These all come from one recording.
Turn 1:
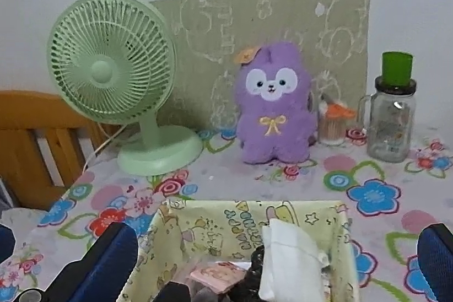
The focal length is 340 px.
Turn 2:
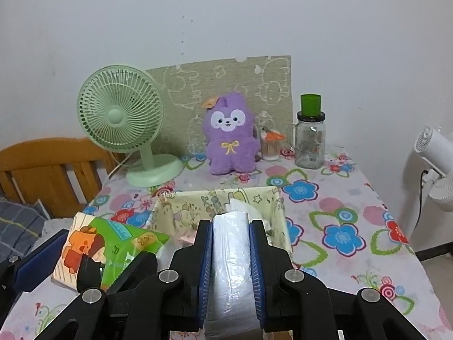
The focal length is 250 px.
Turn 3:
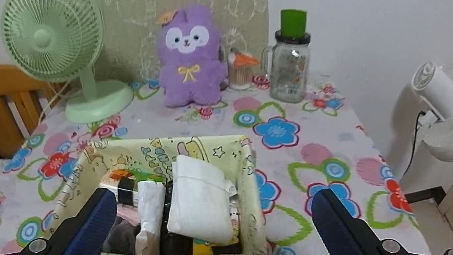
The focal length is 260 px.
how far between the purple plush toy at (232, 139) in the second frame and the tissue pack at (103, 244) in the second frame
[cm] 52.1cm
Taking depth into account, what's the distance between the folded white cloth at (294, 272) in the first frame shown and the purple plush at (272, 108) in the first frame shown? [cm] 33.3cm
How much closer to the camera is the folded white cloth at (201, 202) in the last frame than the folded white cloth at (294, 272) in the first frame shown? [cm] 4.2cm
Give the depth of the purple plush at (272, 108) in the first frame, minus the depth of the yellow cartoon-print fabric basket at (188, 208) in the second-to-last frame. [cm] 16.1cm
